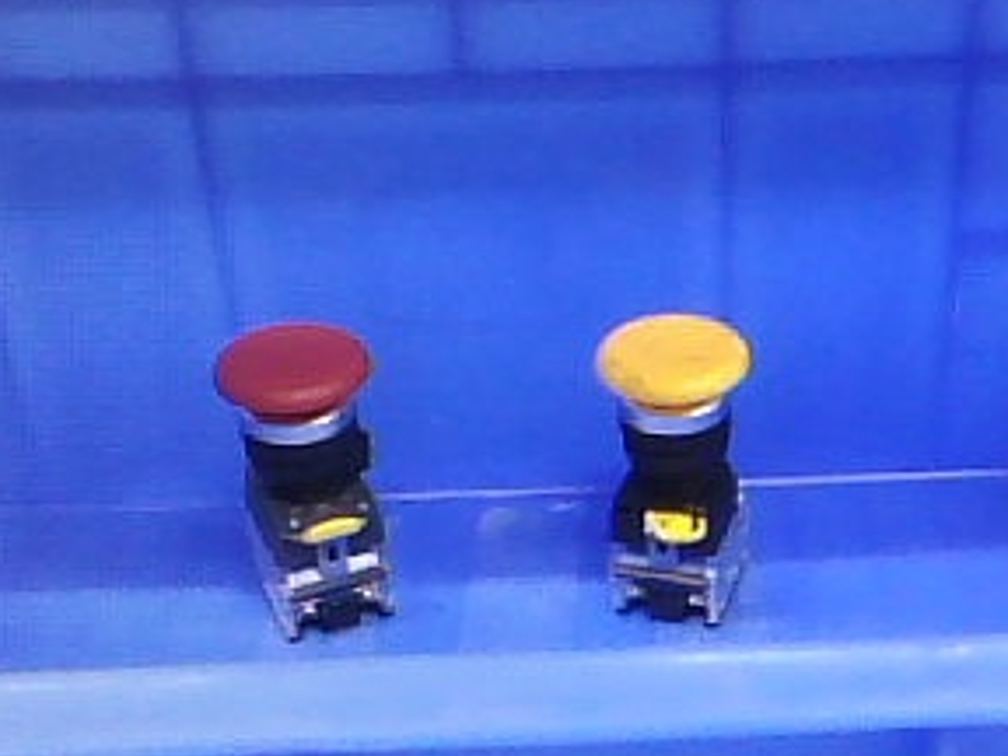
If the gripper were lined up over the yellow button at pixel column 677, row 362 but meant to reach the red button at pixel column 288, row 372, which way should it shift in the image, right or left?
Left.
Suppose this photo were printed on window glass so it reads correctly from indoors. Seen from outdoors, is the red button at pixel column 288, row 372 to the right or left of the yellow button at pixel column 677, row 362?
Right.
